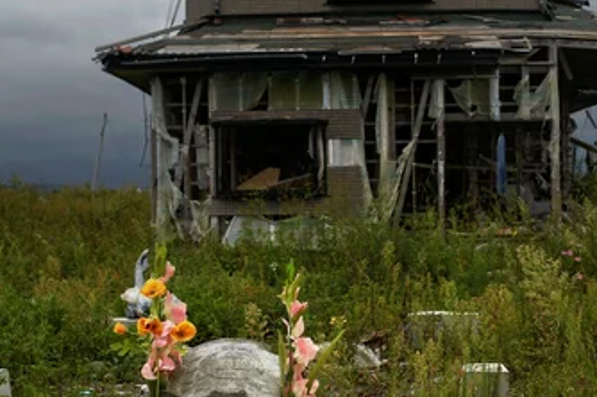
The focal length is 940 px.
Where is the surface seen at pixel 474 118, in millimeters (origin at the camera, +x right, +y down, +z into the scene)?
(2892, -1306, 15375)

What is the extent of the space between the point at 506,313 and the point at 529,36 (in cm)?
810

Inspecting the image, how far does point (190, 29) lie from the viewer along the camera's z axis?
17.1 meters

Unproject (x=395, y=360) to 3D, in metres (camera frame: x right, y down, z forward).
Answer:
(0.81, 1.34, 7.77)

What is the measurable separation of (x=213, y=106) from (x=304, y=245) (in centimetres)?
386

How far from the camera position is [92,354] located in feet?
29.1

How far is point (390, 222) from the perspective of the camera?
15522 millimetres

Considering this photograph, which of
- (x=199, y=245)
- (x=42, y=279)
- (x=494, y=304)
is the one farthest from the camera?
(x=199, y=245)

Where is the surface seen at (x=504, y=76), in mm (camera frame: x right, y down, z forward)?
(3486, -2068, 15794)

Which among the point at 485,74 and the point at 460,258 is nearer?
the point at 460,258

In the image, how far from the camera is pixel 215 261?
11.9 meters

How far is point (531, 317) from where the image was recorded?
8476 mm

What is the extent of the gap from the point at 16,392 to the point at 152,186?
28.7 feet

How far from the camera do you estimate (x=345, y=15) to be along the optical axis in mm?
17128

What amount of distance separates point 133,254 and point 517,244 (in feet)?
17.4

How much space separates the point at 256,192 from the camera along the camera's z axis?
598 inches

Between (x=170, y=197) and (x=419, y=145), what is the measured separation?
445 centimetres

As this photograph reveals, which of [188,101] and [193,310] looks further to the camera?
[188,101]

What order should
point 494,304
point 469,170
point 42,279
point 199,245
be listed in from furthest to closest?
point 469,170
point 199,245
point 42,279
point 494,304

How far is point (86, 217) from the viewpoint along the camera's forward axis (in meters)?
17.9

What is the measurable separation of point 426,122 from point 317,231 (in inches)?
159

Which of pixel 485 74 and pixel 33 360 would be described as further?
pixel 485 74

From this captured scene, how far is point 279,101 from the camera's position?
15.5m
